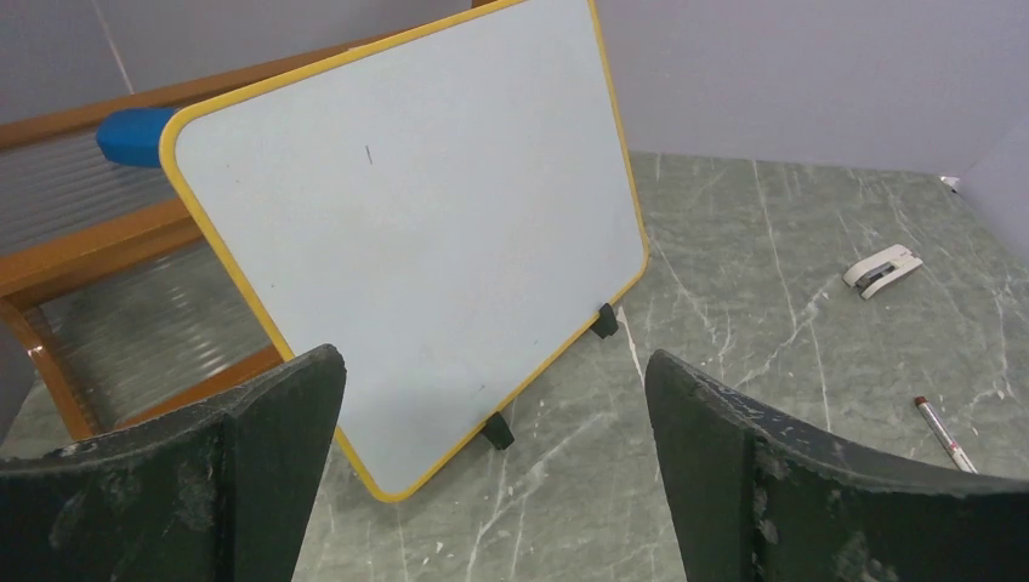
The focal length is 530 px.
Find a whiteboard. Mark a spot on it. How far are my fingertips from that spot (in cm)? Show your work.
Where the fingertips would meet: at (491, 356), depth ≈ 14.9 cm
Whiteboard: at (402, 181), depth ≈ 33.7 cm
Forward = object depth − fingertip depth = 33.7 − 14.9 = 18.8 cm
Right of the fingertips ≈ -6.5 cm
Down from the fingertips ≈ -9.1 cm
Distance = √(forward² + right² + down²) = √(18.8² + (-6.5)² + (-9.1)²) = 21.9 cm
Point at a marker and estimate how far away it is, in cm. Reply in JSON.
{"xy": [955, 451], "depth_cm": 49.6}
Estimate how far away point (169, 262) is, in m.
0.49
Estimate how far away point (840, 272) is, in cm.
63.9
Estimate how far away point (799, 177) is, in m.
0.76
